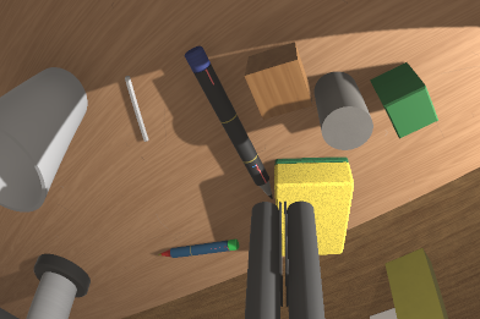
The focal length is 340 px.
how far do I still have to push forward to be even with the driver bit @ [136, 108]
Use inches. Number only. 5.1
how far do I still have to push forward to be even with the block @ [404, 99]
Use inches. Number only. 3.7
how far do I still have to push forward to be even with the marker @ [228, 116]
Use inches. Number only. 4.8
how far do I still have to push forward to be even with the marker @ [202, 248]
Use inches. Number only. 5.1
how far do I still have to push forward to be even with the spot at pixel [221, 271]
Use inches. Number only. 5.5
